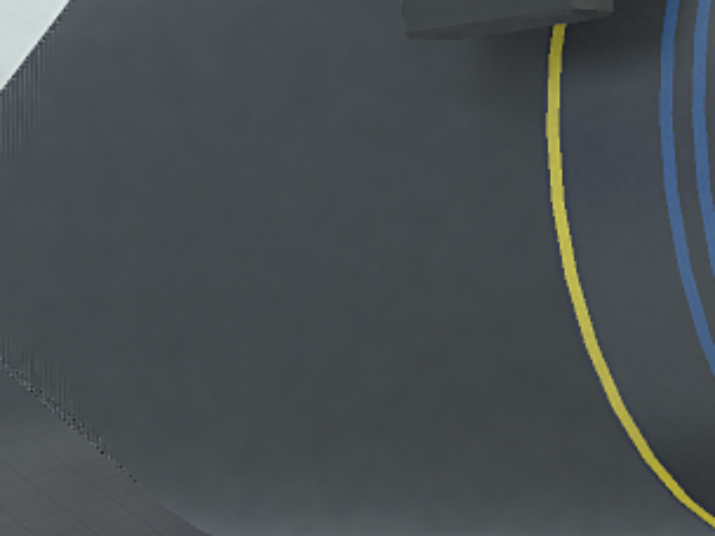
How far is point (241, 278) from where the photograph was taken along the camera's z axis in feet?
1.095

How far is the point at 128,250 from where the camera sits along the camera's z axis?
34.4 centimetres

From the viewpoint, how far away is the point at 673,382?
0.302m

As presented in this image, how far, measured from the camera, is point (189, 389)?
34.6 cm

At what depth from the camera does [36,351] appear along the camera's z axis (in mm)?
368

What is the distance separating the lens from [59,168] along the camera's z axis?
1.155ft

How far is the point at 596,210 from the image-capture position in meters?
0.300
